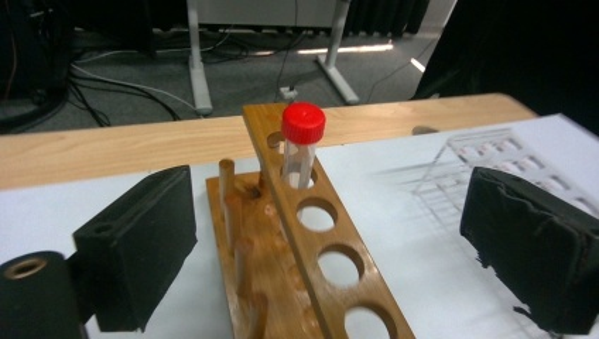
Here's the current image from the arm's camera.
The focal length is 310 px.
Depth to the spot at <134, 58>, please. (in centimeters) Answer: It's 159.3 centimeters away.
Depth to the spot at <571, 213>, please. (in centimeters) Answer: It's 6.6 centimeters away.
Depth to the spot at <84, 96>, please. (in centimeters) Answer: It's 131.3 centimeters away.
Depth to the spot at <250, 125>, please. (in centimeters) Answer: It's 21.1 centimeters away.
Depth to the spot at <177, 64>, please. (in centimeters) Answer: It's 162.4 centimeters away.
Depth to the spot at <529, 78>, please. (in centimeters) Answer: It's 111.1 centimeters away.
